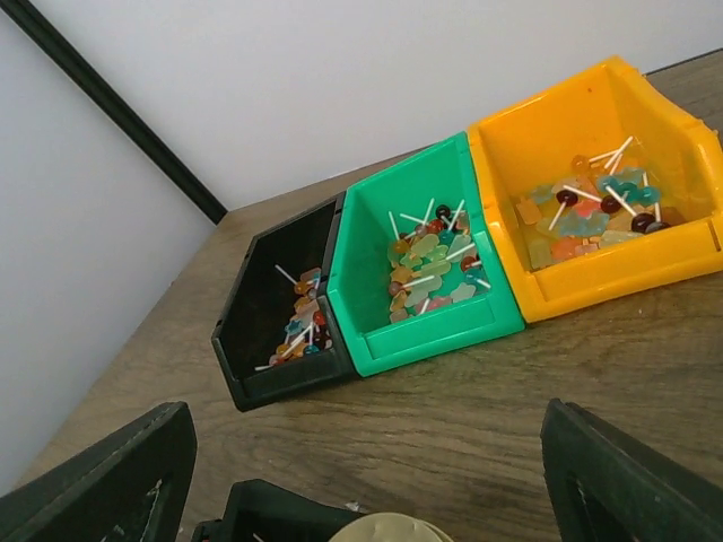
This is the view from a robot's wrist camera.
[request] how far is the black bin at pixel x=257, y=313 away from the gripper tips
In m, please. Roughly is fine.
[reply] 0.34
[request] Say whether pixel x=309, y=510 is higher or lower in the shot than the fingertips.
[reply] lower
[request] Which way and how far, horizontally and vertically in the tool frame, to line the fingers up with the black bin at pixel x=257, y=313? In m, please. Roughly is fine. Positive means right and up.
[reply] [-0.10, -0.14]
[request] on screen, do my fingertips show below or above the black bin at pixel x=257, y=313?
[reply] below
